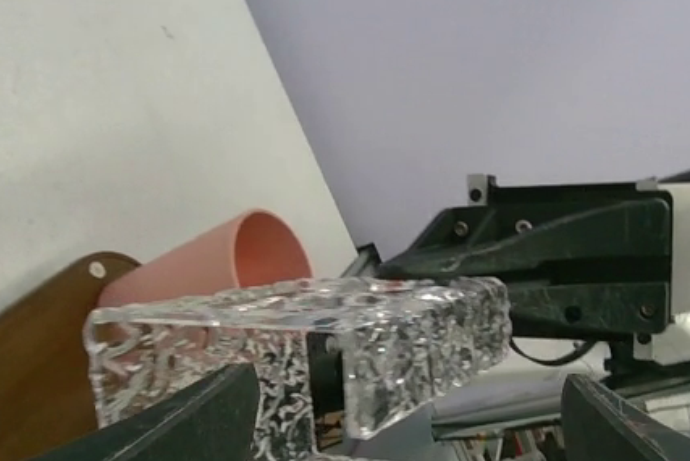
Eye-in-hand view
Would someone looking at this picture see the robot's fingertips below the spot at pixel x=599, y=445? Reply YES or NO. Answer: NO.
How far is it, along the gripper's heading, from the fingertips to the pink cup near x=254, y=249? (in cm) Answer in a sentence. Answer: The approach depth from the fingertips to the pink cup near x=254, y=249 is about 22.7 centimetres.
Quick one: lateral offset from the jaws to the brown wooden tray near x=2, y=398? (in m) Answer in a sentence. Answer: The arm's lateral step to align the jaws with the brown wooden tray near x=2, y=398 is 0.236 metres left.
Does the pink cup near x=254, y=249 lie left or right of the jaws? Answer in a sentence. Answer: The side of the gripper that the pink cup near x=254, y=249 is on is the left.
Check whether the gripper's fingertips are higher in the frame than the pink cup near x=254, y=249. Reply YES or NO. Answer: NO.
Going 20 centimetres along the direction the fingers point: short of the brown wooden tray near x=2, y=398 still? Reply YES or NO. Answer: NO.
